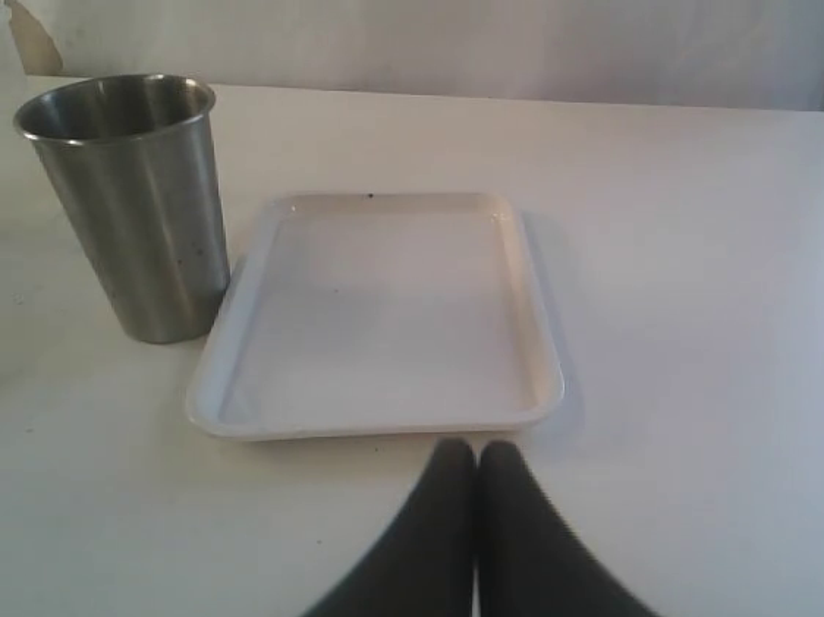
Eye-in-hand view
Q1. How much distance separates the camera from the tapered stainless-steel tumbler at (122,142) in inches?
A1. 12.3 in

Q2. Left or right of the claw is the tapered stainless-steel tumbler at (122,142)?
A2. Left

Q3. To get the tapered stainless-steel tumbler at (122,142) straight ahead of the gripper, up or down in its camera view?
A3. Up

